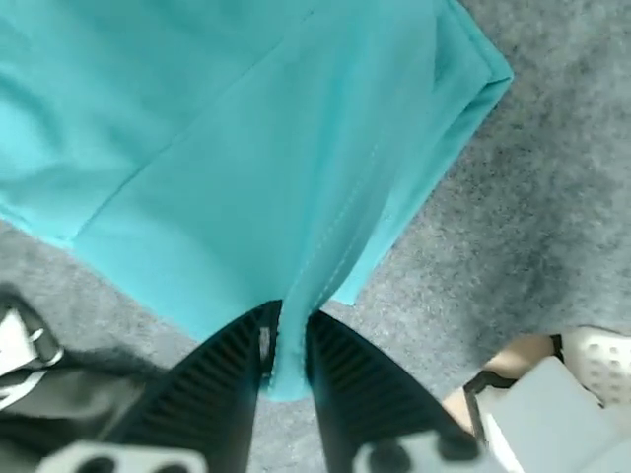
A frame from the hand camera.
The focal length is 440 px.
estimated depth of point (228, 76): 15.5 cm.
distance point (1, 87) to point (62, 94): 2.0 cm.
shallower of point (42, 115) and point (135, 394): Point (42, 115).
